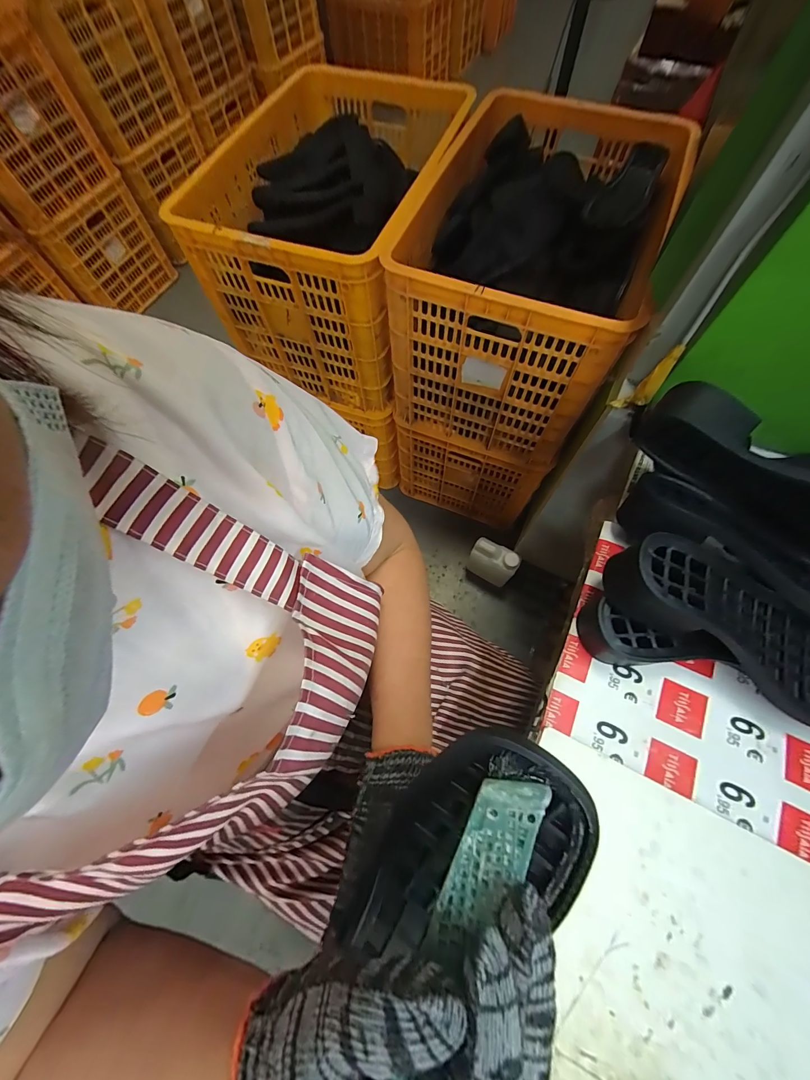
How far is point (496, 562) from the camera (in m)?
1.043
